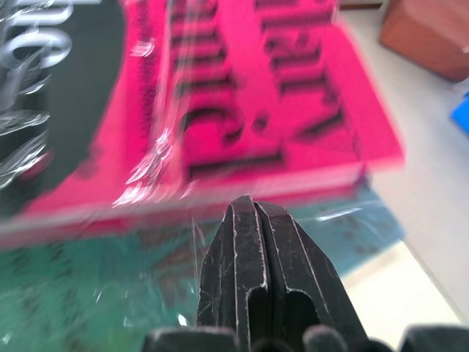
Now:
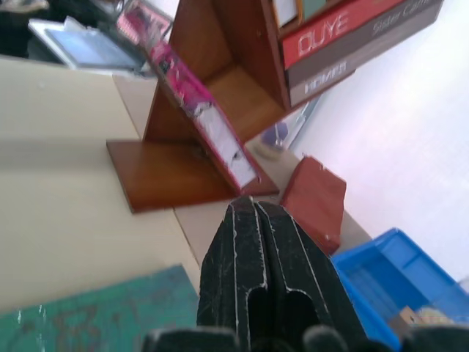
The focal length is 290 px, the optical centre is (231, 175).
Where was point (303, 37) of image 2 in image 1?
out of view
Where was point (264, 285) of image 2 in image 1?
on the gripper
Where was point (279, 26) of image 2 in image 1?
out of view
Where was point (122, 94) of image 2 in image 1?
out of view
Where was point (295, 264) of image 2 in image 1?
on the gripper
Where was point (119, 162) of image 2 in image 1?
out of view
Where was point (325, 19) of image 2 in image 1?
out of view
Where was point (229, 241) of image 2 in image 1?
on the gripper
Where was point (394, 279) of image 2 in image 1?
out of view
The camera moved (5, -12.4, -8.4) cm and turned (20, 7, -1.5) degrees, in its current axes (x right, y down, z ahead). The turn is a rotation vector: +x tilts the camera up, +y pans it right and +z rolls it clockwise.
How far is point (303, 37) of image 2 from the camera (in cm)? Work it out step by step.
In image 1: out of view, so can't triangulate
Depth by eye ≈ 33.8 cm
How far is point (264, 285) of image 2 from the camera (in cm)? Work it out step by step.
In image 1: it moves with the camera, so can't triangulate
Depth by eye ≈ 5.8 cm
